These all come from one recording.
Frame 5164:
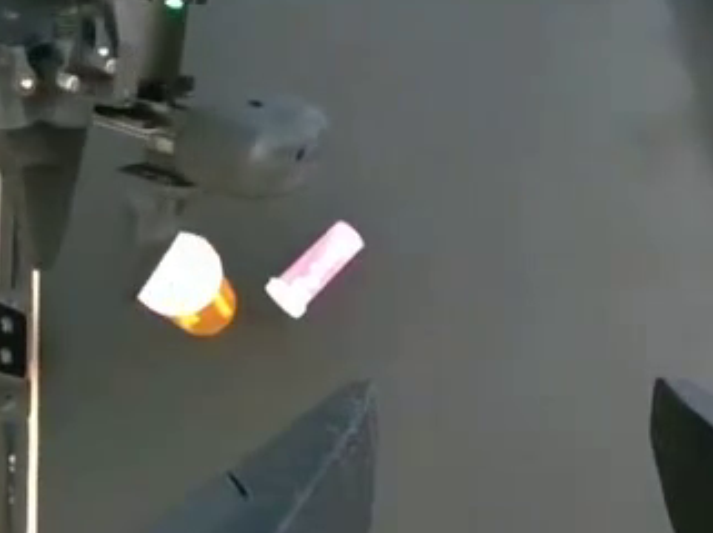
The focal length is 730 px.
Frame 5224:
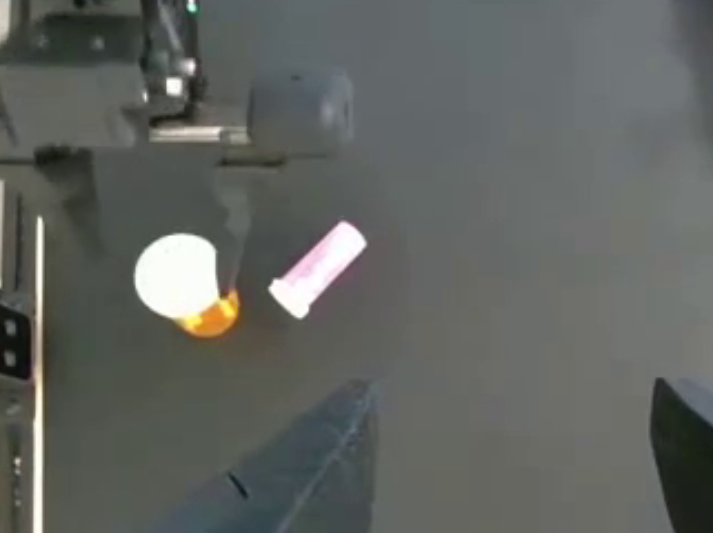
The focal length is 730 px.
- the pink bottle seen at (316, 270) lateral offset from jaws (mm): 101 left
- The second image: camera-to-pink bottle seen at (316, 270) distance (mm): 443
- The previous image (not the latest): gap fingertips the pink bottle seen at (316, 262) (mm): 352
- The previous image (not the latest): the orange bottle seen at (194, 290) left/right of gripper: left
